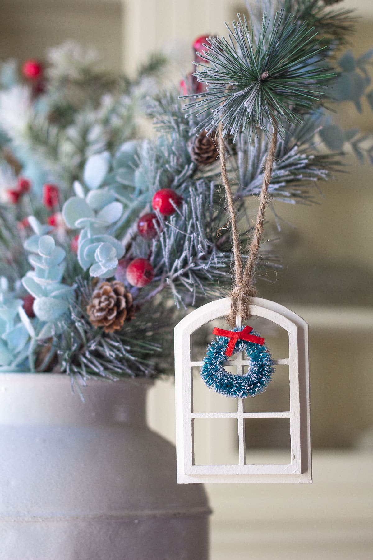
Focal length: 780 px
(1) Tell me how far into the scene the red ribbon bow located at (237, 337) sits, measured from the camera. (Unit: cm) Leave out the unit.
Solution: 42.6
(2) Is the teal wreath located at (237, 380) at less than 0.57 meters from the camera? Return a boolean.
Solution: true
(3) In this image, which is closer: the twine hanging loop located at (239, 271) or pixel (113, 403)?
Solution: twine hanging loop located at (239, 271)
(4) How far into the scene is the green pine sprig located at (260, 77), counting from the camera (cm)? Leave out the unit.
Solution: 41.5
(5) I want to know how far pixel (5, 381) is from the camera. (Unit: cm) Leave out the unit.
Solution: 48.9
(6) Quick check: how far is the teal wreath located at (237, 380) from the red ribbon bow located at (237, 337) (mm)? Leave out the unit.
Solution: 24
